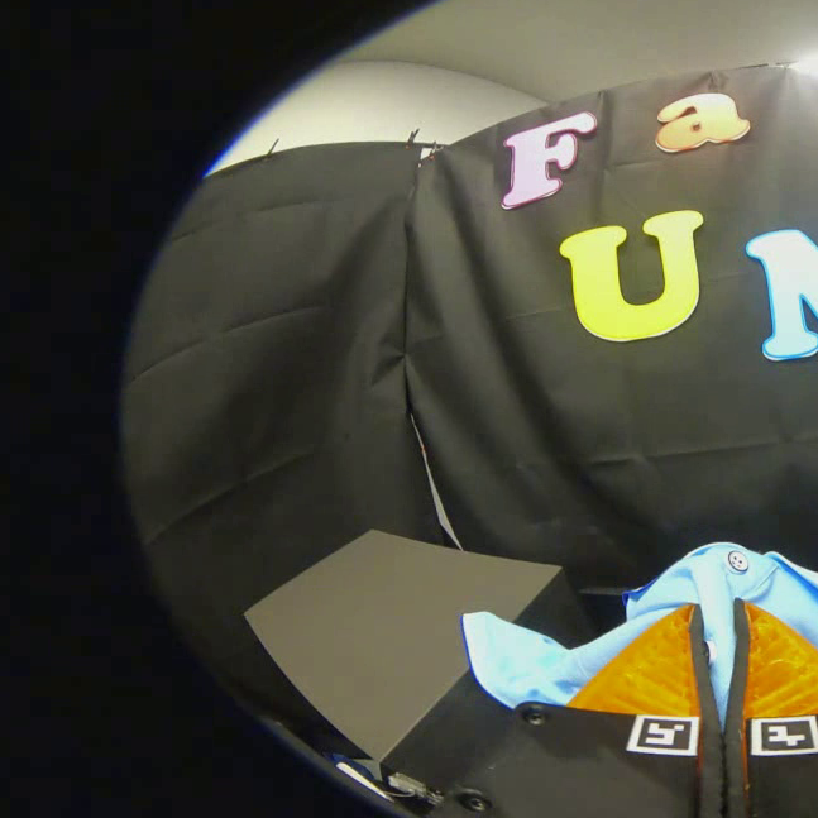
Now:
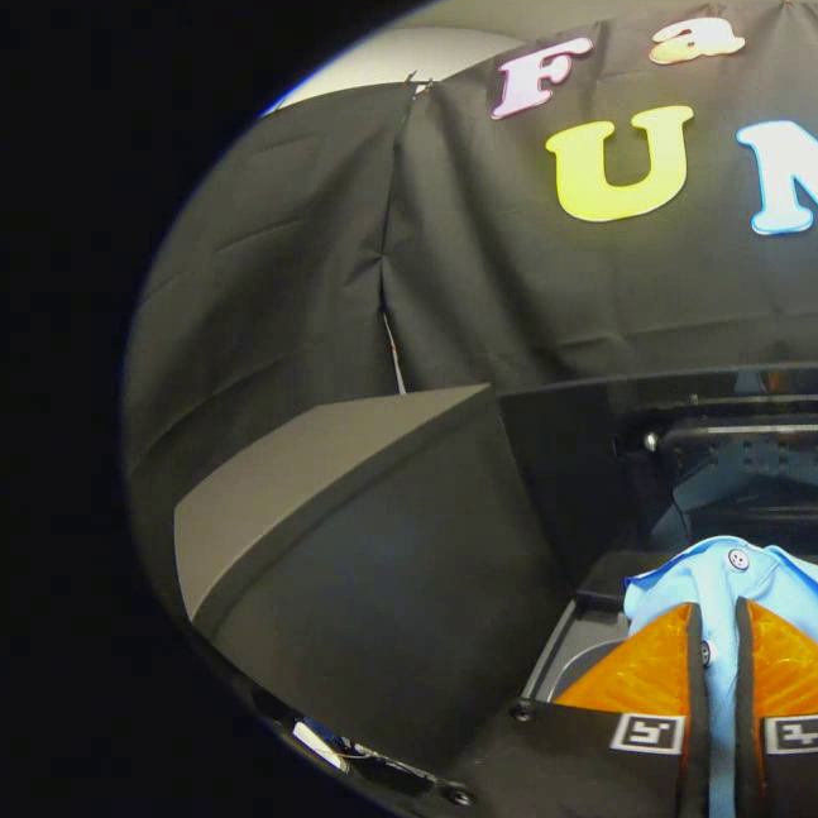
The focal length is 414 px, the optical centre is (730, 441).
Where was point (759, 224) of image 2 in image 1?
[769, 350]
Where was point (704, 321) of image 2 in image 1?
[721, 444]
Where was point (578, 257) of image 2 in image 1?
[600, 375]
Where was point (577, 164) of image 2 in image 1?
[592, 276]
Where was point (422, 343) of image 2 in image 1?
[452, 448]
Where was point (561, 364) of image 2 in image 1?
[590, 481]
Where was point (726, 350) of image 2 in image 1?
[742, 470]
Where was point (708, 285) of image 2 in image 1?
[724, 409]
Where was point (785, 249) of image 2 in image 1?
[794, 375]
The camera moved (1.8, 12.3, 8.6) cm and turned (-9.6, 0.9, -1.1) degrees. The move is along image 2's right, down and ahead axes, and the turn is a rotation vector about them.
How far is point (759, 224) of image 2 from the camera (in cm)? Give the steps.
Match in image 1: (769, 350)
Lens distortion: too large to triangulate
Estimated depth ≈ 66.5 cm
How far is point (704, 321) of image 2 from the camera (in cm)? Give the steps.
Match in image 1: (721, 444)
Lens distortion: too large to triangulate
Estimated depth ≈ 75.4 cm
